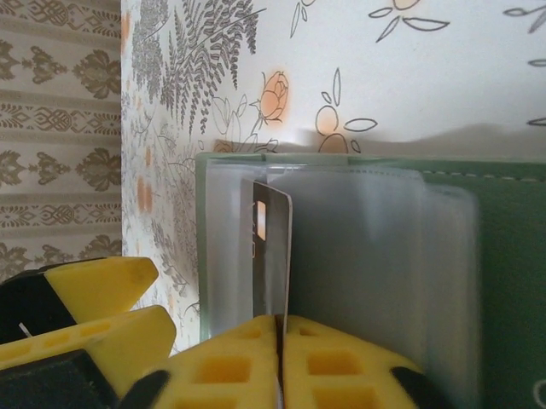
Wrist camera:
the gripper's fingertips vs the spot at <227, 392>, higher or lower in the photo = higher
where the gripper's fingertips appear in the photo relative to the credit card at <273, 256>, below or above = below
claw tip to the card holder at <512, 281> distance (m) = 0.06
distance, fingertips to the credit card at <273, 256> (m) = 0.02
